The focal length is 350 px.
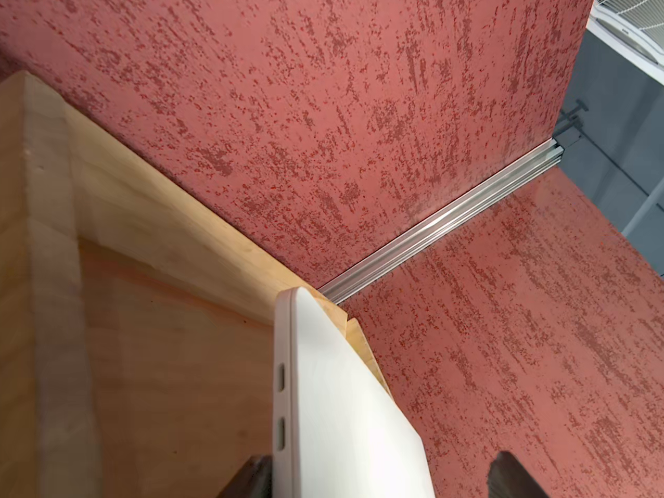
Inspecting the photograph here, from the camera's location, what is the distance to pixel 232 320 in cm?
28.6

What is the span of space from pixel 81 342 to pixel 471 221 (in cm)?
65.4

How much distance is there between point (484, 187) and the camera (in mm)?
639

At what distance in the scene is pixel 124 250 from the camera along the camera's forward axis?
19.8 centimetres

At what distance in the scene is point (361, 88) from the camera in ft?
1.25

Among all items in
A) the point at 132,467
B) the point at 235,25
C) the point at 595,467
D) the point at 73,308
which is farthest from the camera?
the point at 595,467

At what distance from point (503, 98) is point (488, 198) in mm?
196

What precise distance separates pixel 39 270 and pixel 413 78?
38.6 cm

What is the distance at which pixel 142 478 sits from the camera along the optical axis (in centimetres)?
15.7

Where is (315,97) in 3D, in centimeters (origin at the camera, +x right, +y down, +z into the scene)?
(-1.4, -14.3, 37.1)

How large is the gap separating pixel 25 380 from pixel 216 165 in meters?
0.33

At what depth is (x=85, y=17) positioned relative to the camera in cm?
27.0

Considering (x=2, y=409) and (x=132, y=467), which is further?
(x=132, y=467)

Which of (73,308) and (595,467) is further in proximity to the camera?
(595,467)

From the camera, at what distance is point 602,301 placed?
20.29 inches

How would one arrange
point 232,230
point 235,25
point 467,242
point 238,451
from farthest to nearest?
point 467,242 > point 235,25 > point 232,230 > point 238,451

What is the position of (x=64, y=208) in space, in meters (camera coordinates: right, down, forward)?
(-0.085, -0.011, 0.127)

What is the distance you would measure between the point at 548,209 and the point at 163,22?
2.036ft

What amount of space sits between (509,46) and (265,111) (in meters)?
0.30

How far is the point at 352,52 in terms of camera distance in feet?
1.15

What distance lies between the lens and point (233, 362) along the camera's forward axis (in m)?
0.26

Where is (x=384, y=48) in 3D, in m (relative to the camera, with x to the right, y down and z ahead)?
(0.055, -0.187, 0.357)
